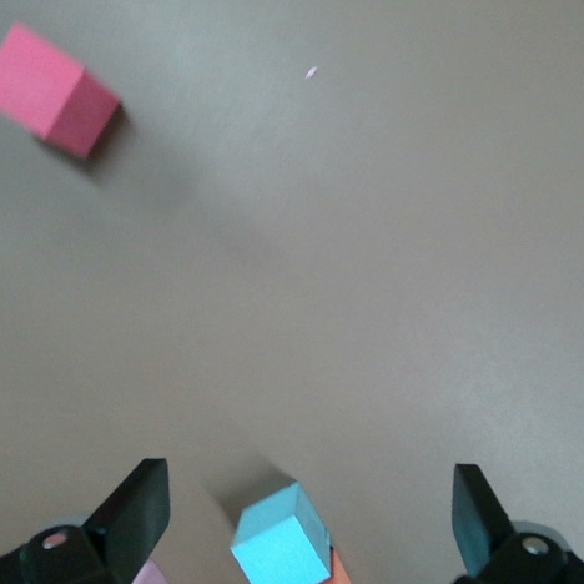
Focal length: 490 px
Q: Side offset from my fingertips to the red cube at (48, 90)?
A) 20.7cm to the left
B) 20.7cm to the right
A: A) 20.7cm to the left
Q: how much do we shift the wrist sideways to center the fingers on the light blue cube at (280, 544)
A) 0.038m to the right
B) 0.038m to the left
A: B) 0.038m to the left
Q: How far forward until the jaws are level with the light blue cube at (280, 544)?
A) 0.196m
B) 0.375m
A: A) 0.196m
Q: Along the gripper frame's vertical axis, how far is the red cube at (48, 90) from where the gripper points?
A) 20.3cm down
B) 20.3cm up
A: B) 20.3cm up
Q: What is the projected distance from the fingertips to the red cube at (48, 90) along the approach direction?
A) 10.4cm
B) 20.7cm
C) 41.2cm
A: B) 20.7cm
